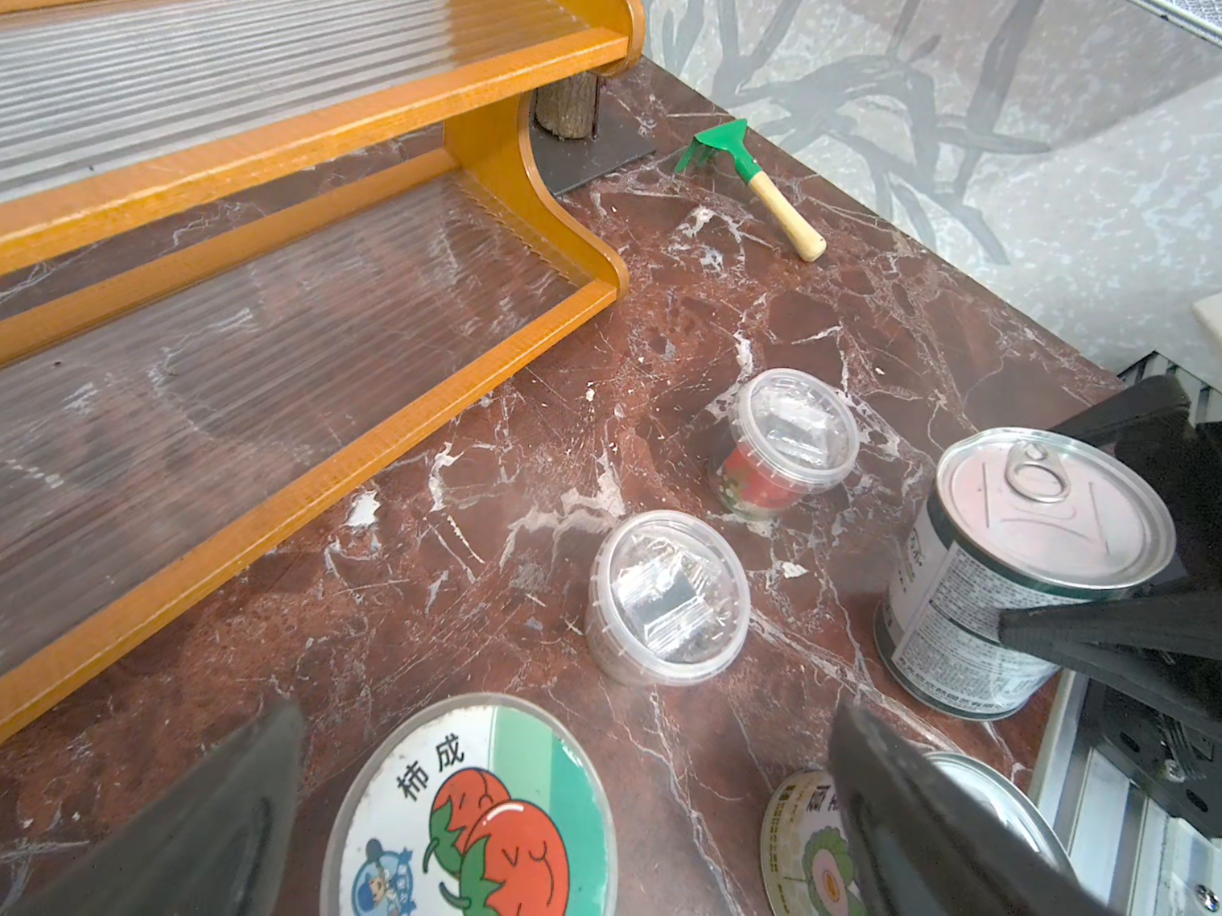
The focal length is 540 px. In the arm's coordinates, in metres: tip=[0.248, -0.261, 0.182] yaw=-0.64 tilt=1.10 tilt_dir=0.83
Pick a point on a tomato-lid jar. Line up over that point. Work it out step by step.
Tomato-lid jar: at (476, 813)
Going straight down, the gripper lands at: (507, 784)
Gap right in the image ≈ -0.010 m
Gap up in the image ≈ -0.007 m
Image right, in the arm's axes = (cos(yaw), sin(yaw)) = (cos(-0.64), sin(-0.64)) = (0.802, -0.597)
Image up, in the arm's axes = (-sin(yaw), cos(yaw)) = (0.597, 0.802)
Move = gap right · image right + gap up · image up = -0.010 · (0.802, -0.597) + (-0.007) · (0.597, 0.802) = (-0.012, 0.000) m
Goal = tip + move = (0.248, -0.261) + (-0.012, 0.000) = (0.236, -0.261) m
Length of the move = √((-0.012)² + 0.000²) = 0.012 m
Lined up to begin with (within 0.02 m)? 0.012 < 0.02, so yes
